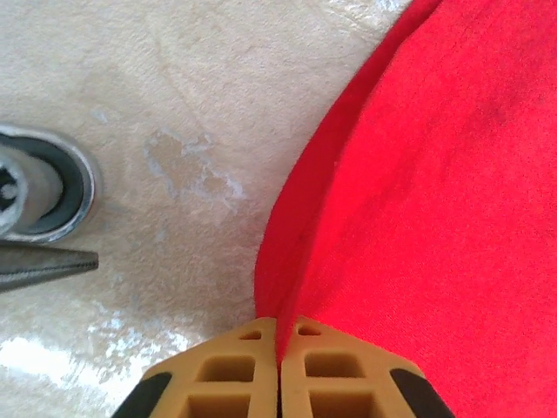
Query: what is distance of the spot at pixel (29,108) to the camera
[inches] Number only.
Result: 3.4
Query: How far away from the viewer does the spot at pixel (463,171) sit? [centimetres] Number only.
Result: 12.1
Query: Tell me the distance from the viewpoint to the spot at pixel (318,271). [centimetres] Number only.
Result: 10.8
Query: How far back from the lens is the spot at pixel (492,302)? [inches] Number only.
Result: 5.1
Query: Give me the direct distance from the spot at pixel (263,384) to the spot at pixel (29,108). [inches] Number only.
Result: 3.4
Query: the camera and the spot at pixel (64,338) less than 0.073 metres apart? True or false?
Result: False.
